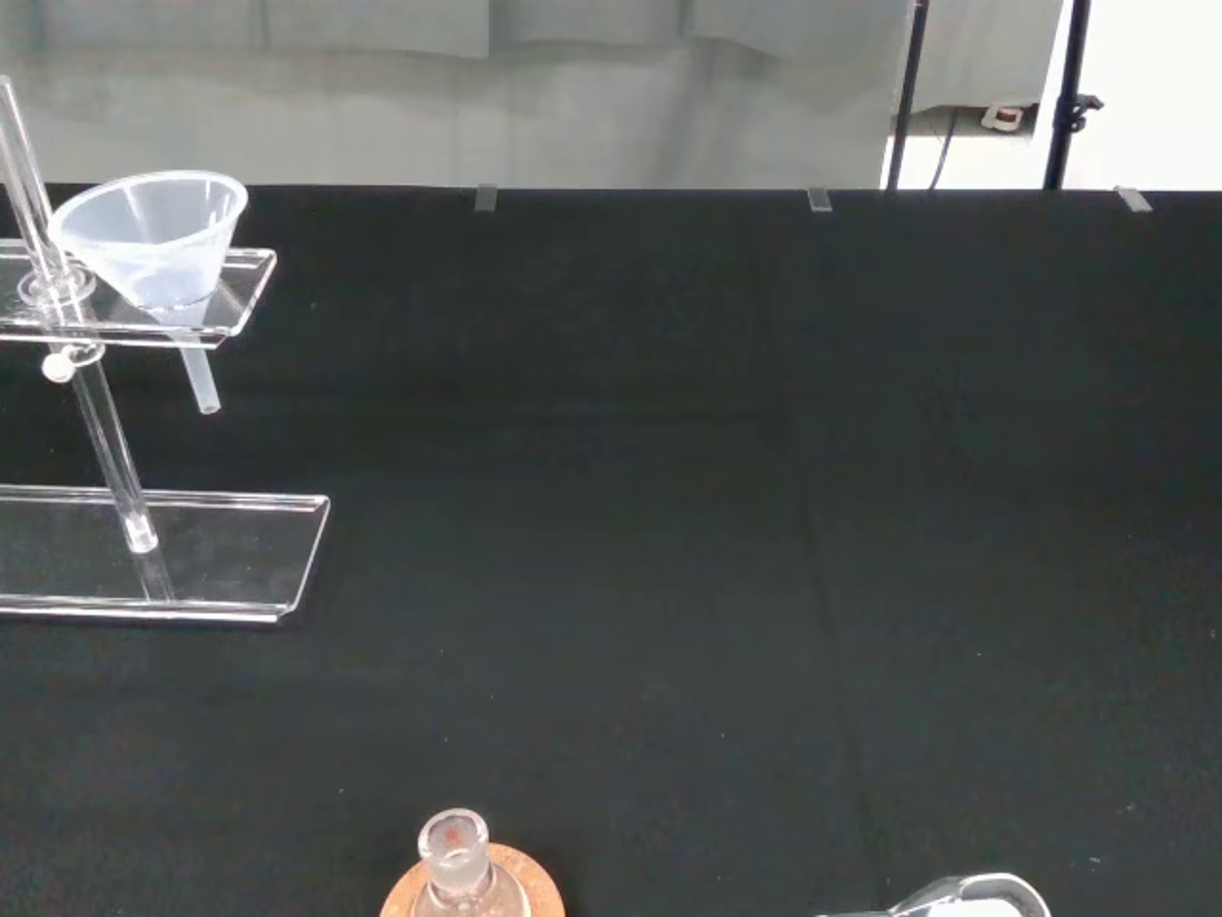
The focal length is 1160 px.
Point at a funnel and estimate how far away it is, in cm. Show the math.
Position in the image: (153, 230)
Edges: (68, 204), (224, 260)
Size in pixels = sqrt((224 - 68)^2 + (260 - 204)^2) = 166 px
Actual size: about 7.4 cm
Depth = focal length * actual size / size in pixels = 1160 * 7.4 / 166 = 51.7 cm
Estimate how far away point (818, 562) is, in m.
0.699
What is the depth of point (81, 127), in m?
1.391
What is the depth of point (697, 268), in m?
0.964
